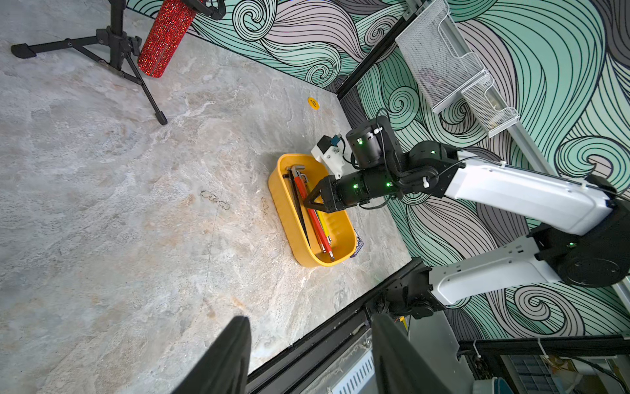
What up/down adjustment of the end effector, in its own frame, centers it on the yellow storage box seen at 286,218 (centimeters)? down by 15.7
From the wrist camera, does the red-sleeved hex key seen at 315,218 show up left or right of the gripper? right
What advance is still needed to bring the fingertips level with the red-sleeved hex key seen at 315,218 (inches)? 15.6
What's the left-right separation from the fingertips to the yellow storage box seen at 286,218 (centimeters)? left by 5.3
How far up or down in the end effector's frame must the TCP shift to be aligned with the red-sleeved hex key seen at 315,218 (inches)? down by 7.5
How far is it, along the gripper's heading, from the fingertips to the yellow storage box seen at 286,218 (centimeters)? 34.0
